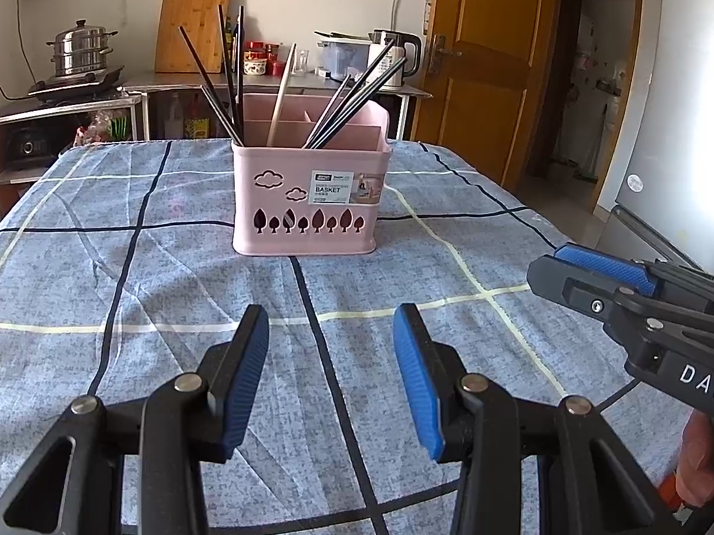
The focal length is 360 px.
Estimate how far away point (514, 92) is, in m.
1.596
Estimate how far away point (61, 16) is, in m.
1.123
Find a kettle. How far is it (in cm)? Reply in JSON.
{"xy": [410, 37], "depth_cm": 124.6}
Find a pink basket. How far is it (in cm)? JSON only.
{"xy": [303, 202], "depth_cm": 33.2}
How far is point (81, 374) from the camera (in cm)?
19.0
